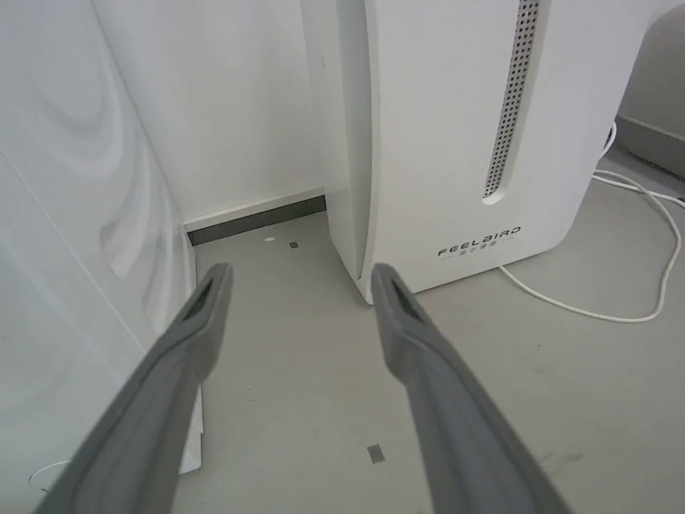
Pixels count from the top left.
[INFO] floor position in the image: (304, 399)
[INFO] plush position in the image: not in view
